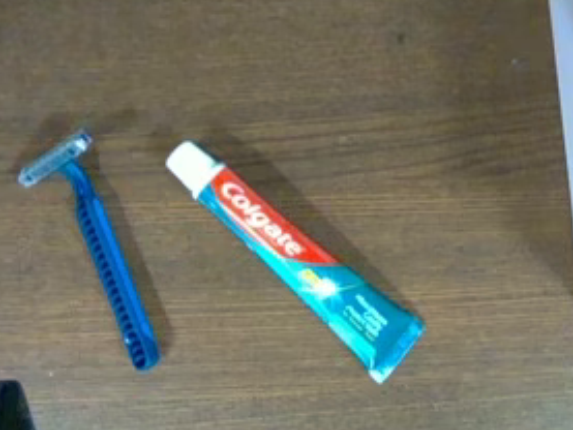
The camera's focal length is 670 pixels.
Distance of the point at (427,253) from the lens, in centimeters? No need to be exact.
33

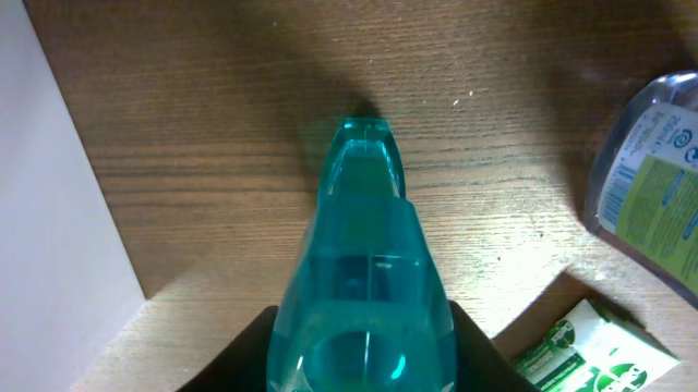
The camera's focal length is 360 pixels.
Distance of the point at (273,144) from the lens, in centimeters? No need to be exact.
19

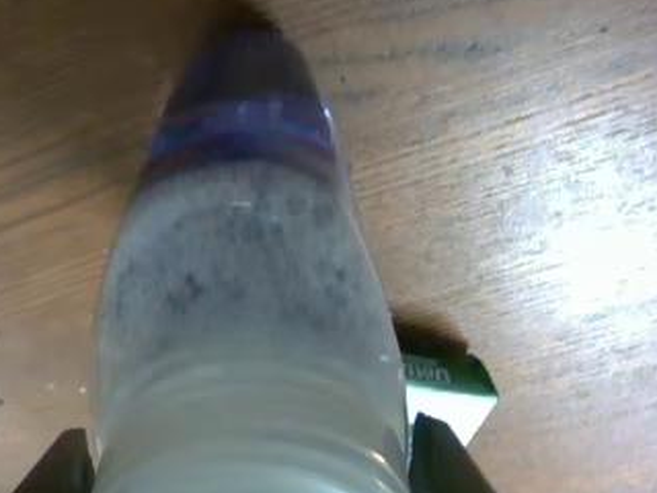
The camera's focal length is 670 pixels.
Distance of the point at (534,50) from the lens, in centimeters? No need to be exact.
19

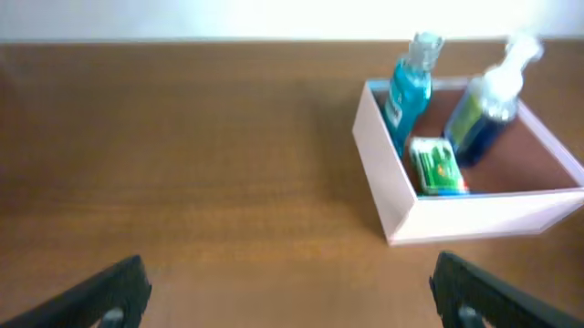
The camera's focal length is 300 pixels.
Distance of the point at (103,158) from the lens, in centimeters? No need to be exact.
41

